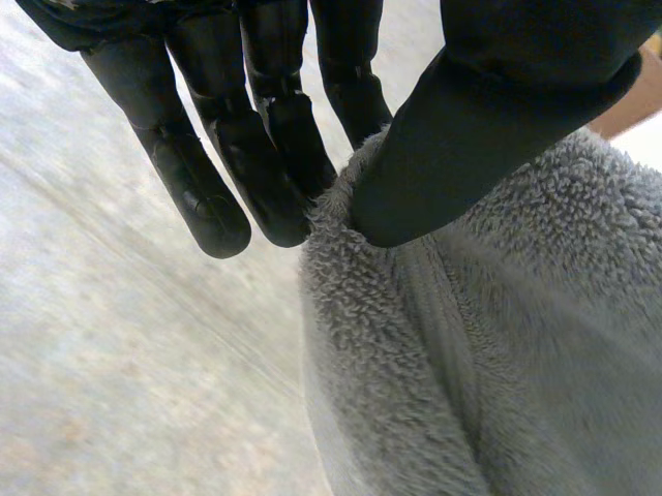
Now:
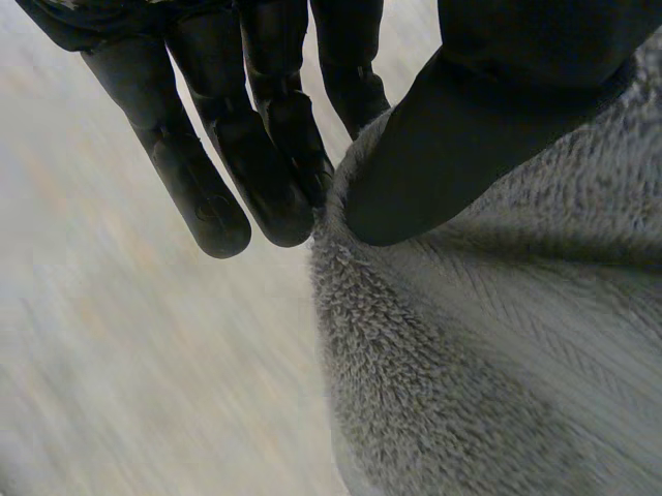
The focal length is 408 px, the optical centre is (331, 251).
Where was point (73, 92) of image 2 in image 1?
out of view
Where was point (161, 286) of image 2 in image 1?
[49, 477]
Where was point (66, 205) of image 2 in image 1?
out of view
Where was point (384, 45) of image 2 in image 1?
hidden
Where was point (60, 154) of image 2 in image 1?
out of view
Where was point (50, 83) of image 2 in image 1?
out of view
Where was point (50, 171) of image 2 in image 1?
out of view
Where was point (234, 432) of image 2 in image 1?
out of view
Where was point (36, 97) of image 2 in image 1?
out of view
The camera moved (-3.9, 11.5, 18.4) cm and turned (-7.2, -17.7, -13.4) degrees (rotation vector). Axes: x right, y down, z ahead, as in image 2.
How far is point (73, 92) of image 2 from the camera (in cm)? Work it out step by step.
Same point in image 1: out of view, so can't triangulate
Depth ≈ 53.3 cm
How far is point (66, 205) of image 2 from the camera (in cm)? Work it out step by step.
Same point in image 1: out of view, so can't triangulate
Depth ≈ 51.1 cm
